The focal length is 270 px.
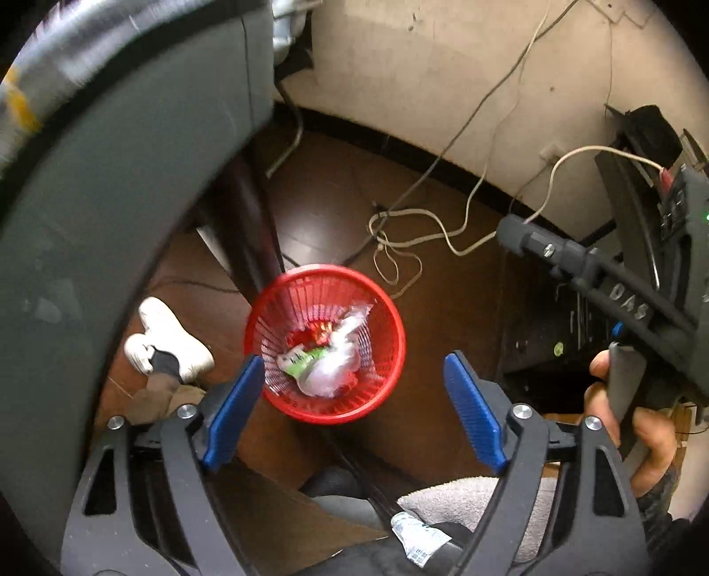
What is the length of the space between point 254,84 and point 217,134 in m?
0.038

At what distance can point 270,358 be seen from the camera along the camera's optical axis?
0.389m

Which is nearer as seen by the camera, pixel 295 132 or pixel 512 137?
pixel 512 137

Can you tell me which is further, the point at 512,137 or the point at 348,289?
the point at 512,137

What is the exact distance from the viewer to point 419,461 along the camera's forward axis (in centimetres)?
67.3

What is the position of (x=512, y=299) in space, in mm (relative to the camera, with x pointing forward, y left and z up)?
(912, -596, -61)

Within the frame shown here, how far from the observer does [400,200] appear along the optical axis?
96.5cm

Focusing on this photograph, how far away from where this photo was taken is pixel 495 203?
100.8cm

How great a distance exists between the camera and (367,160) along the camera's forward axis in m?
1.017

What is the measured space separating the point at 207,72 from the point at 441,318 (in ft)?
2.813

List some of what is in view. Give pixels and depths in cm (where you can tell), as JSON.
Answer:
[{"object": "white shoe", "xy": [169, 341], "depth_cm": 50.7}, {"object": "dark leg", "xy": [253, 222], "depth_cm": 24.9}, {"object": "red mesh wastebasket", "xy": [390, 355]}]

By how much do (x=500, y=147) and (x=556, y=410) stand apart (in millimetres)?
943

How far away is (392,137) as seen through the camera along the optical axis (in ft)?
3.072

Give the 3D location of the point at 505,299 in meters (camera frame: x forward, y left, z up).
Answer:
(0.908, -0.561, -0.058)

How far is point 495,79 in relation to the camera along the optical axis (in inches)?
22.23

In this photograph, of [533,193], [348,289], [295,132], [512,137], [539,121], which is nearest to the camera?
[348,289]

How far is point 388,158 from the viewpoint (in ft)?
3.397

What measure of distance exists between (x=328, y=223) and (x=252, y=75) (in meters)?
0.784
